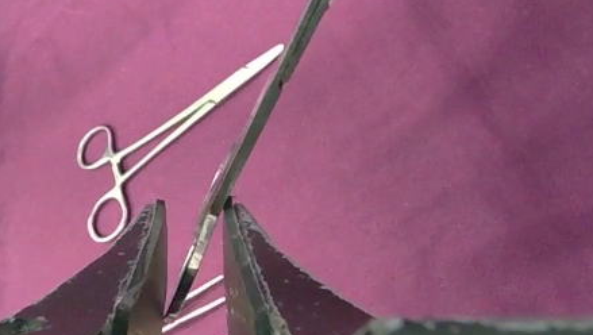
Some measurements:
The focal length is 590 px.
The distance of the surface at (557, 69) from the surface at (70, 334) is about 18 cm.
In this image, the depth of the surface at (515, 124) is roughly 20 cm.
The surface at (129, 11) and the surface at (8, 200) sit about 14 cm from each other.
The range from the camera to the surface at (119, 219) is 29 cm.
